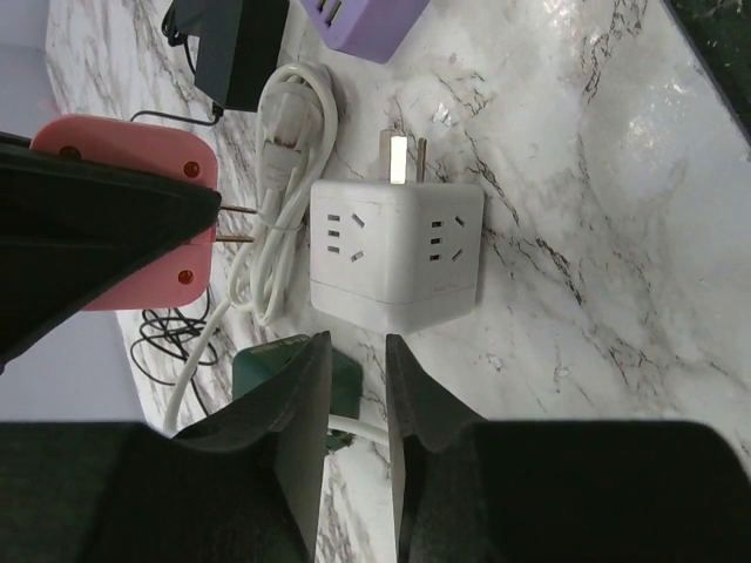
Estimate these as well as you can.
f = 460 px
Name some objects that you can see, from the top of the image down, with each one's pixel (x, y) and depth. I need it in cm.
- purple cube power strip: [373, 31], 20.4 cm
- black cable: [174, 36], 36.8 cm
- black power adapter: [238, 49], 27.1 cm
- white cube power strip: [393, 253], 16.5 cm
- black cable: [175, 323], 49.1 cm

